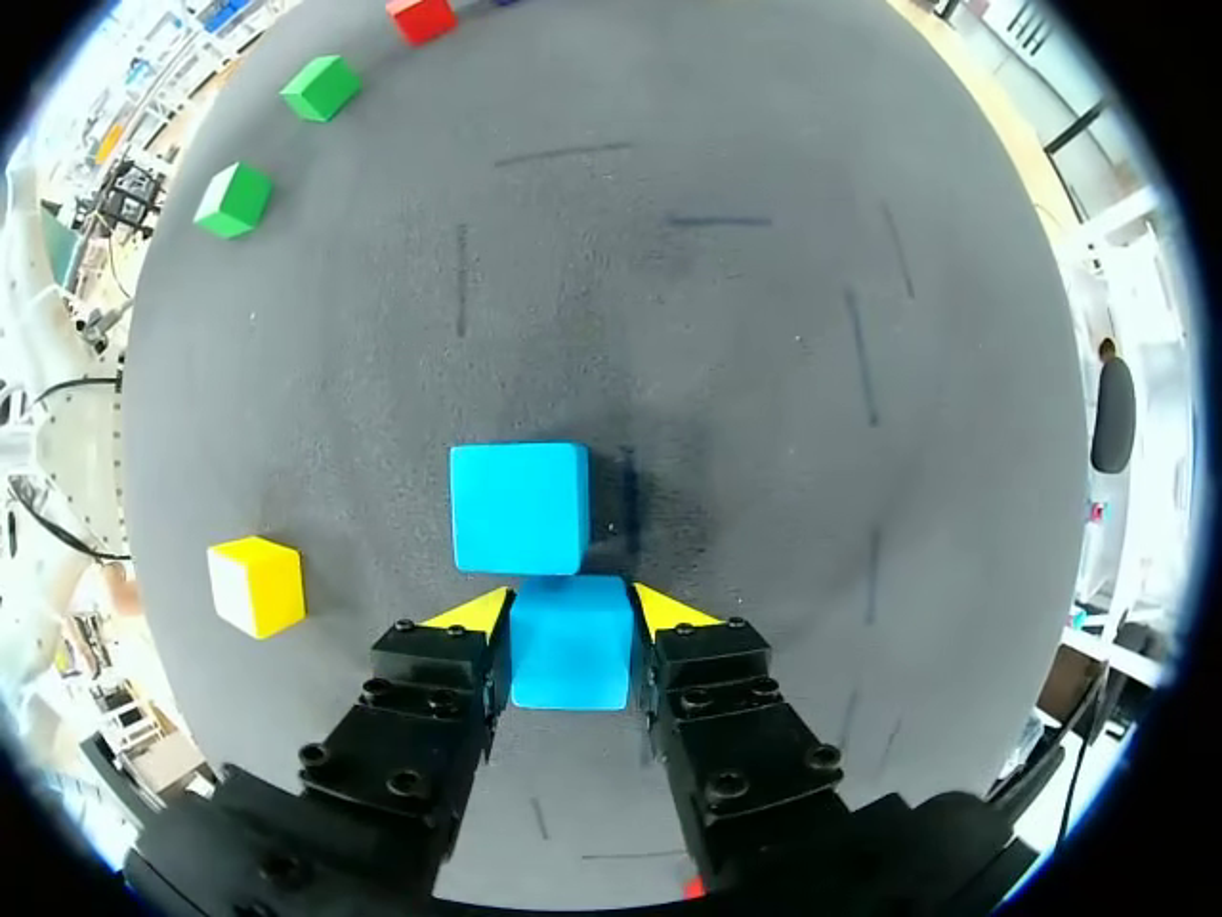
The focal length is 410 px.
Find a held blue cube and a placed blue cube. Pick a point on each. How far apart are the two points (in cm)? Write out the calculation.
Held blue cube: pixel (571, 646), depth ≈ 8.5 cm
Placed blue cube: pixel (520, 507), depth ≈ 8.8 cm
Offset in the image plane ≈ 3.5 cm
Depth offset = 8.8 - 8.5 = 0.3 cm
Distance = √(offset in the image plane² + depth offset²) = √(3.5² + 0.3²) = 3.5 cm
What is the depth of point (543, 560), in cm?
8.8
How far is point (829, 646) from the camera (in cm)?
10.7
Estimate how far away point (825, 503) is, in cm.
10.8
